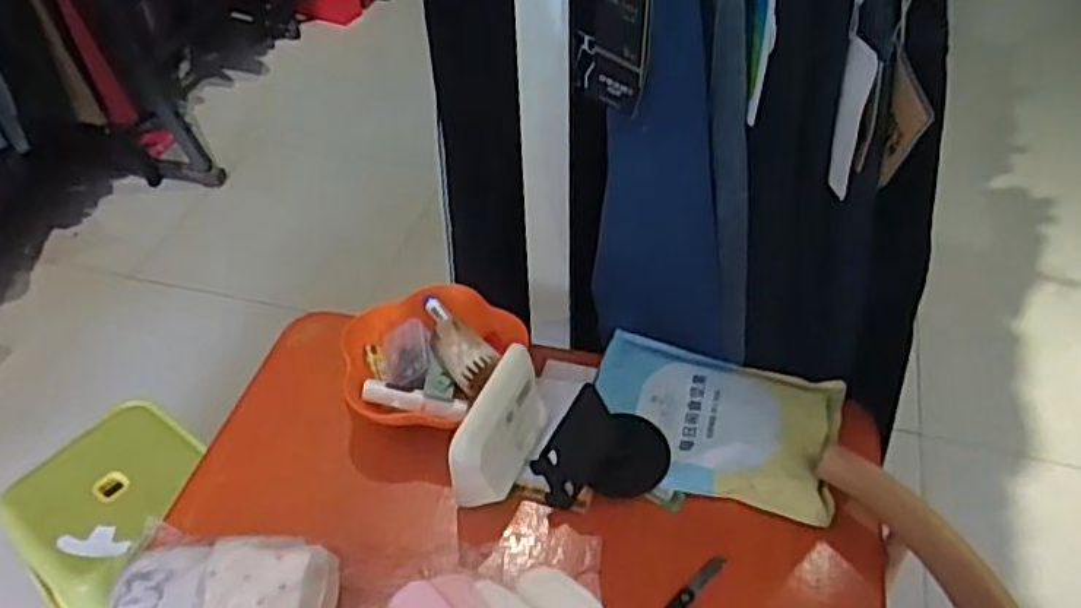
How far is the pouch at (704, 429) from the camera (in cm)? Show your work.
Edge pixels: (594, 382), (837, 437)
Actual size: about 25.2 cm
Apparent size = sqrt((837 - 594)^2 + (437 - 382)^2) = 249 px
Focal length: about 850 px
Depth = focal length * actual size / apparent size = 850 * 25.2 / 249 = 86.0 cm
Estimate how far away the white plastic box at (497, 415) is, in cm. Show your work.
Edge pixels: (535, 372), (457, 504)
Actual size: about 14.4 cm
Apparent size = sqrt((535 - 457)^2 + (504 - 372)^2) = 153 px
Depth = focal length * actual size / apparent size = 850 * 14.4 / 153 = 80.0 cm
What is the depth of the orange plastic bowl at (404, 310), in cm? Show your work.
Edge pixels: (341, 342), (530, 342)
Actual size: about 19.8 cm
Apparent size = 530 - 341 = 189 px
Depth = focal length * actual size / apparent size = 850 * 19.8 / 189 = 89.0 cm
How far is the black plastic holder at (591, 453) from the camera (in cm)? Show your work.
Edge pixels: (633, 414), (567, 509)
Actual size: about 10.9 cm
Apparent size = sqrt((633 - 567)^2 + (509 - 414)^2) = 116 px
Depth = focal length * actual size / apparent size = 850 * 10.9 / 116 = 79.9 cm
